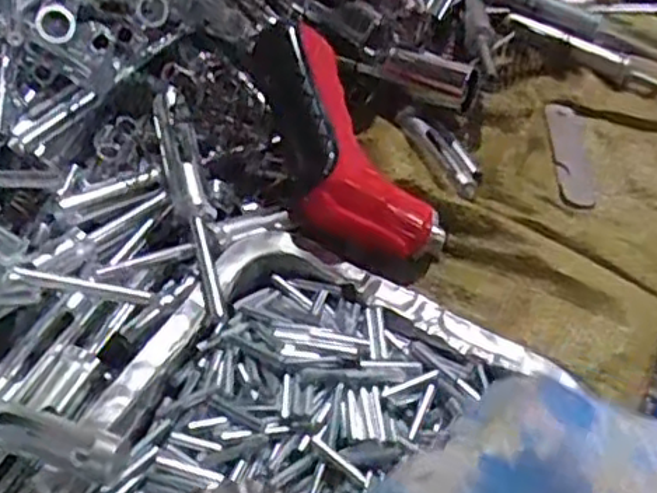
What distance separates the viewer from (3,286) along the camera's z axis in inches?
12.81

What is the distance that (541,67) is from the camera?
515 mm

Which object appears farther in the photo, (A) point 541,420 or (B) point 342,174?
(B) point 342,174

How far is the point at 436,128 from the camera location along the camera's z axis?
0.468 meters

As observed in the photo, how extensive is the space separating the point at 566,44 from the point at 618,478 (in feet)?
1.346

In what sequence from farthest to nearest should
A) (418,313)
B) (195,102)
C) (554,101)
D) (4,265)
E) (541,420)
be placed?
1. (554,101)
2. (195,102)
3. (418,313)
4. (4,265)
5. (541,420)

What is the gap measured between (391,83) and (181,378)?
224 mm

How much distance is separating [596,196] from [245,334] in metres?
0.225

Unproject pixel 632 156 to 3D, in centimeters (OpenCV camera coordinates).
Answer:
(18.0, -5.3, 46.8)

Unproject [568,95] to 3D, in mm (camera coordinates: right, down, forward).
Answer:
(151, -95, 498)

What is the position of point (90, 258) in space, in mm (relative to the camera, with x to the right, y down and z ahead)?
(-107, 5, 358)

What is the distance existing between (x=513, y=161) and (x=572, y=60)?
0.113m

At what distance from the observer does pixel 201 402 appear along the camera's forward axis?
0.333 meters

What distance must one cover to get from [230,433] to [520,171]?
0.745 feet

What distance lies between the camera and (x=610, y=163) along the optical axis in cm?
46.7

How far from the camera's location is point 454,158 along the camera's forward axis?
44.5cm

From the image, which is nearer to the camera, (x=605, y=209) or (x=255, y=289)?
(x=255, y=289)

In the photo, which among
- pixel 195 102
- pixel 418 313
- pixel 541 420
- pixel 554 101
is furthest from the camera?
pixel 554 101

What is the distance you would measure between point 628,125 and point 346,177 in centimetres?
21.1

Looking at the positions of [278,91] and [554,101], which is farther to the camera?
[554,101]

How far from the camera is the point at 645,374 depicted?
1.217 feet

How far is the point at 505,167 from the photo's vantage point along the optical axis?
44.6 cm

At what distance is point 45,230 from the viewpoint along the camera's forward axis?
0.373 m
